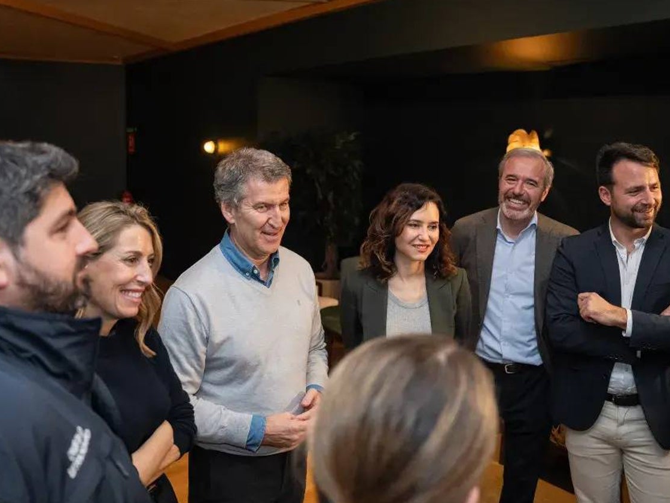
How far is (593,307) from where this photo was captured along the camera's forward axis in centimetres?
247

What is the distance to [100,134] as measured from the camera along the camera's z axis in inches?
430

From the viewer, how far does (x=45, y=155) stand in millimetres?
1262

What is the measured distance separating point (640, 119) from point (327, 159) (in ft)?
9.73

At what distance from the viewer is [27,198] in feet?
3.98

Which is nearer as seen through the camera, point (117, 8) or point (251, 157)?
point (251, 157)

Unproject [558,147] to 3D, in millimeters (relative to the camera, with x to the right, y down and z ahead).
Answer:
(2041, -948, 6497)

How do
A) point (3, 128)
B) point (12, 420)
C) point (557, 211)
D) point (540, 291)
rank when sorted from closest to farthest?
point (12, 420) < point (540, 291) < point (557, 211) < point (3, 128)

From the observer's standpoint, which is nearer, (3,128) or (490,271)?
(490,271)

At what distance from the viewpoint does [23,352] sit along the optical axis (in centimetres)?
119

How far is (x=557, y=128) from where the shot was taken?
6.48 metres

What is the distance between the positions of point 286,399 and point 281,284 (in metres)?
0.36

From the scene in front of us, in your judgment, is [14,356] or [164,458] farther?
[164,458]

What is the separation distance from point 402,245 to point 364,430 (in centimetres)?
187

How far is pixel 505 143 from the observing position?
7027 millimetres

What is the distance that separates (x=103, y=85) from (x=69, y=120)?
0.77m

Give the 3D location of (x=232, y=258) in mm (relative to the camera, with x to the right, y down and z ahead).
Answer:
(-316, 23, 2184)

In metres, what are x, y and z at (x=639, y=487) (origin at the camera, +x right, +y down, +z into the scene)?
(1.10, 0.85, 2.57)

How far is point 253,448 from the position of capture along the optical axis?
208 cm

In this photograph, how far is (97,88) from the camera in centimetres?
1088

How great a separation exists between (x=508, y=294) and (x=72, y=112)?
938cm

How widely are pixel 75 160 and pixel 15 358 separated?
382 mm

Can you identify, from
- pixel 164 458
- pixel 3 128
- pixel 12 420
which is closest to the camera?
pixel 12 420
